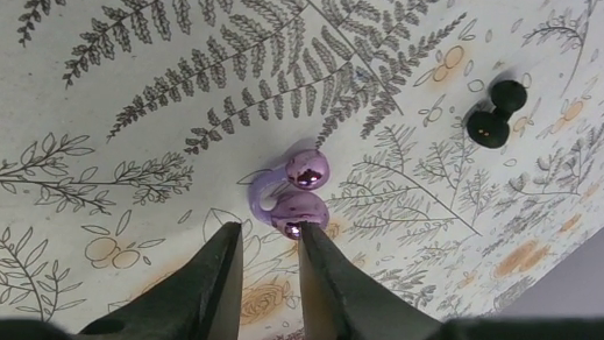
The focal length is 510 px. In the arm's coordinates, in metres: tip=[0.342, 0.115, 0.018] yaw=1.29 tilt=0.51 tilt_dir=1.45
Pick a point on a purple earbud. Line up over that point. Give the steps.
Purple earbud: at (299, 207)
Going straight down, the gripper lands at: (246, 197)
Offset right in the image ≈ 0.014 m
Offset up in the image ≈ -0.002 m
Image right, in the arm's axes = (cos(yaw), sin(yaw)) = (cos(1.29), sin(1.29)) = (0.277, 0.961)
Image up, in the arm's axes = (-sin(yaw), cos(yaw)) = (-0.961, 0.277)
Move = offset right * image right + offset up * image up = 0.014 * (0.277, 0.961) + (-0.002) * (-0.961, 0.277) = (0.006, 0.013) m
Goal = tip + move = (0.342, 0.115) + (0.006, 0.013) = (0.348, 0.128) m
Distance to move = sqrt(0.006^2 + 0.013^2) = 0.014 m
Already lined up (within 0.02 m)? 0.014 < 0.02, so yes
